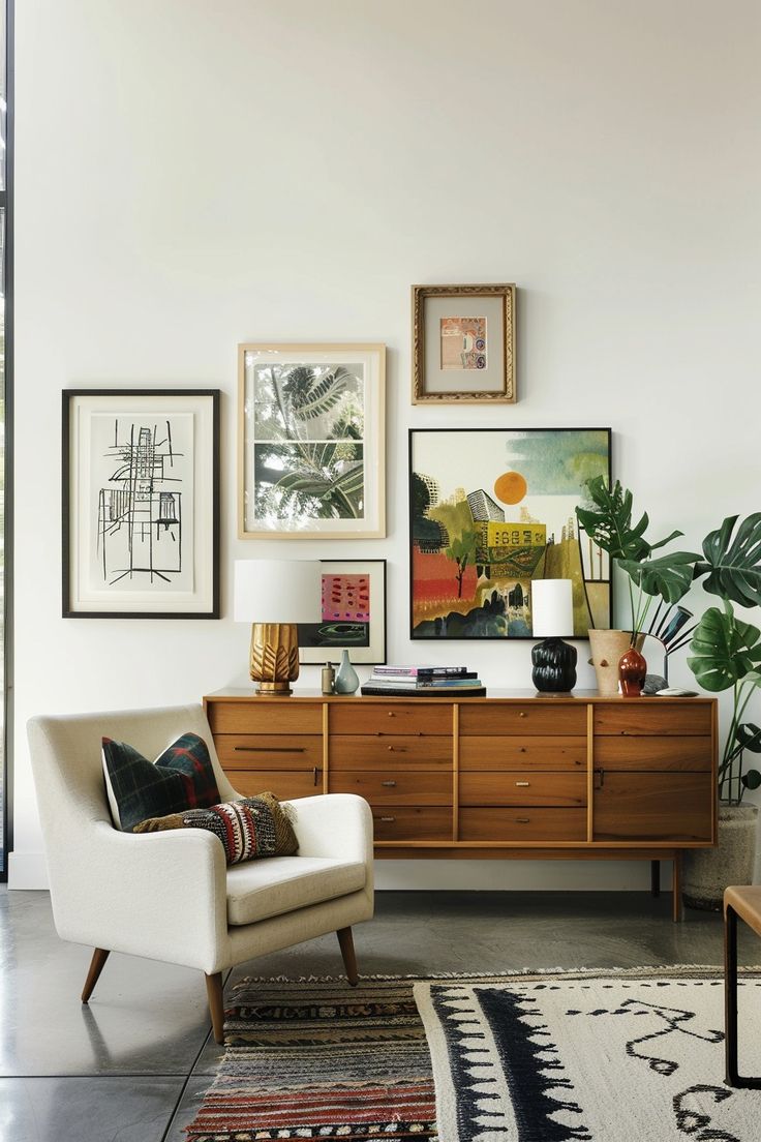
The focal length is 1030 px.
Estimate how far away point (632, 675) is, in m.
3.920
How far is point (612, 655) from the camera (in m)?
4.074
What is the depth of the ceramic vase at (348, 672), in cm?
401.2
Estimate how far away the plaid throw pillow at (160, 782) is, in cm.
305.5
